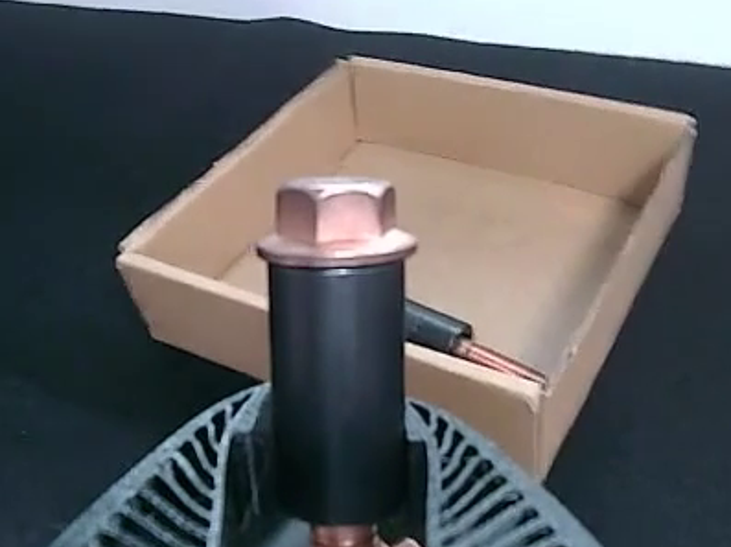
How far into the scene is the cardboard box @ (192, 286), counting from the camera in cm? Return JSON.
Answer: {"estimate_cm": 27.8}
How far away does the copper bolt @ (336, 221) sit from the point where this was shot in cm? Return JSON.
Answer: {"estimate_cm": 11.4}
Please tell me the depth of the black sleeve @ (332, 395) as seen from the camera. [cm] Return JSON.
Answer: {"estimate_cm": 11.7}
How far into the scene is point (667, 225), counting from the camera in cm? Return JSON.
Answer: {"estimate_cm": 35.4}
Which one is closer up, point (197, 0) or point (127, 168)? Return JSON.
Answer: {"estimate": "point (127, 168)"}
How far does point (636, 523) lie from the point of view of this shot in cm? Return JSON.
Answer: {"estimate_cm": 25.0}
